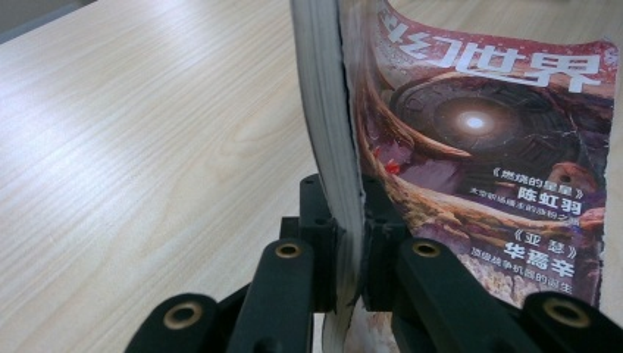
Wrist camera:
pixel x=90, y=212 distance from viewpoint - 18.7 centimeters.
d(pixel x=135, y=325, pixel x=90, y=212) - 8.1 centimeters.
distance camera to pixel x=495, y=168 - 16.7 centimeters.
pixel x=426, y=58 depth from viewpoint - 23.3 centimeters.
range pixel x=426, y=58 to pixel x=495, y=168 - 10.6 centimeters.
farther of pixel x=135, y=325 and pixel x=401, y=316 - Pixel x=135, y=325.
